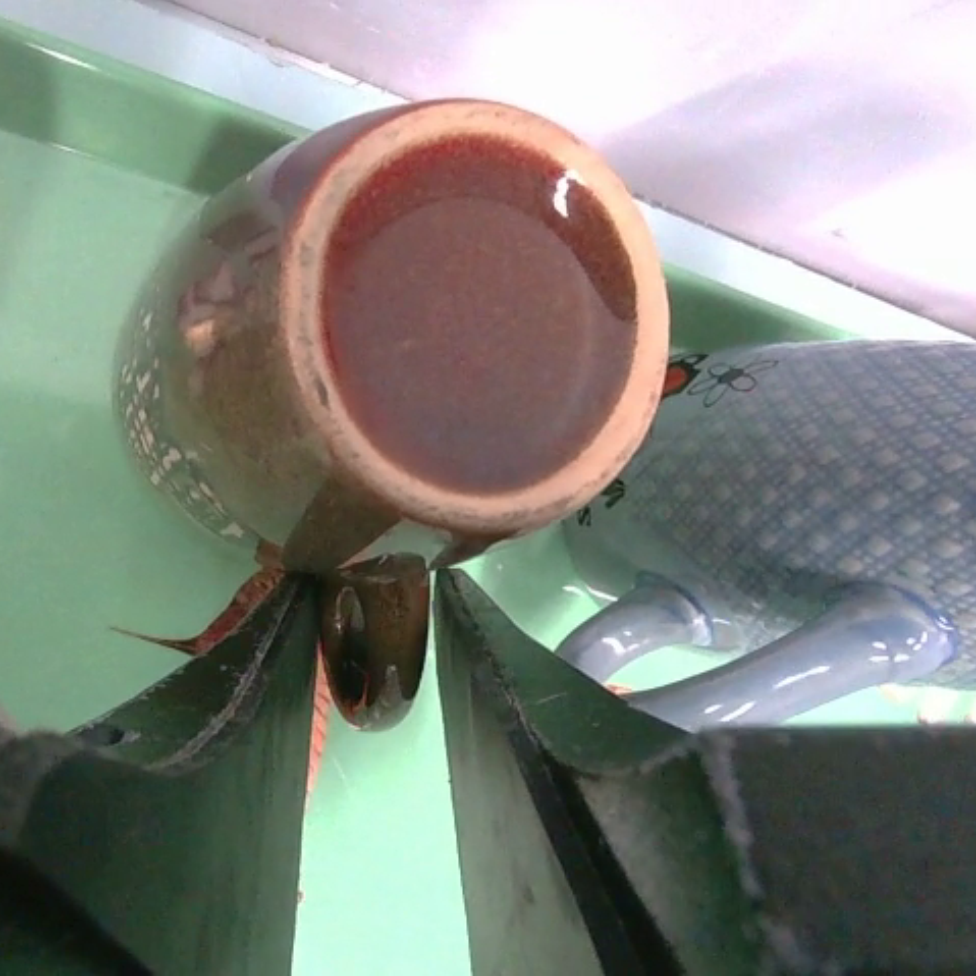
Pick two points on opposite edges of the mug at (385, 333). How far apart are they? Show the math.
Real size ≈ 4.7 cm
Edges: (250, 173), (547, 525)
Apparent size = √((547 - 250)² + (525 - 173)²) = 461 px
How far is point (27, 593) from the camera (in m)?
0.142
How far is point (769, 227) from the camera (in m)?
0.206
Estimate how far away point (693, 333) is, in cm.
18.1
